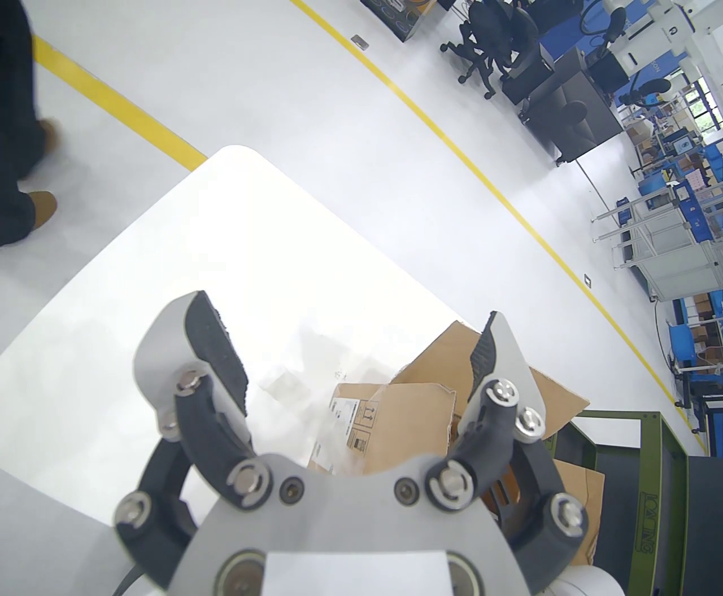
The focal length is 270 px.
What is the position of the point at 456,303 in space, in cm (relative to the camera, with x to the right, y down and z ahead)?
(62.4, 1.5, 161.0)

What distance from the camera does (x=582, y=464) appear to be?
42.58 inches

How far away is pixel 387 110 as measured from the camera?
172.3 cm

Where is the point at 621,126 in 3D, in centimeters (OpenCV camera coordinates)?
(263.0, -170.6, 237.8)

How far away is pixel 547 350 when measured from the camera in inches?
76.90

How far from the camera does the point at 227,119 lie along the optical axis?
3.861 feet

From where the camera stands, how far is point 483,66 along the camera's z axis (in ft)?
7.738

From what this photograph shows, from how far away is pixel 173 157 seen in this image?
1032 mm

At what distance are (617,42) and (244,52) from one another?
345.9cm

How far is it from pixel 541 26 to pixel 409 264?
242.7 centimetres

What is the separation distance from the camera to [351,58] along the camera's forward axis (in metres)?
1.682

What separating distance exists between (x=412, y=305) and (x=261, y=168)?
418mm

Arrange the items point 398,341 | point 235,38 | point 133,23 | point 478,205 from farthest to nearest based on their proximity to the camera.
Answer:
point 478,205 > point 235,38 > point 133,23 > point 398,341

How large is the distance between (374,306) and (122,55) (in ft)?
5.003

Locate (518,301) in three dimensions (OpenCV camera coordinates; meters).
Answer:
(1.194, 0.002, 1.915)

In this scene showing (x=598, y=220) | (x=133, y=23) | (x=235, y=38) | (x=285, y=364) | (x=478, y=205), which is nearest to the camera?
(x=285, y=364)

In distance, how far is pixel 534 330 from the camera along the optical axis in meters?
1.928

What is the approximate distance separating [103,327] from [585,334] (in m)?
3.100

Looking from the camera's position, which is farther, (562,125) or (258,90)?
(562,125)

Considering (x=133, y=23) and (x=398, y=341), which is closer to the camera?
(x=398, y=341)

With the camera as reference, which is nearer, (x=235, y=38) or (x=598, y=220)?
(x=235, y=38)

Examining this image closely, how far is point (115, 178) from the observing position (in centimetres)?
91.9

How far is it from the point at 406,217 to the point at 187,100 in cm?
119.9
